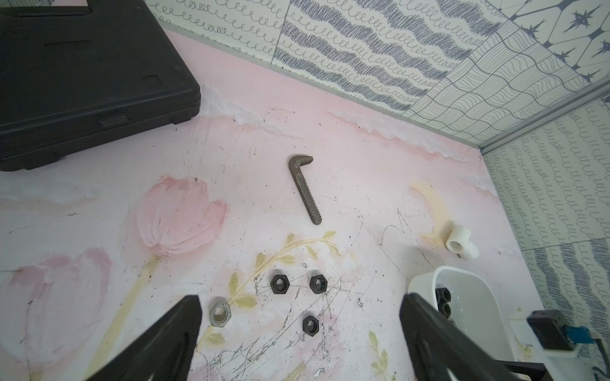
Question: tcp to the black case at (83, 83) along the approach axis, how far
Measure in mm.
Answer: About 237 mm

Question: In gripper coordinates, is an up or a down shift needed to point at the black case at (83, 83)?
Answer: Up

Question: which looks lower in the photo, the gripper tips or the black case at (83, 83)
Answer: The gripper tips

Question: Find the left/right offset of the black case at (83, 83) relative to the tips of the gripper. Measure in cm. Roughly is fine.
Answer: 28 cm to the left

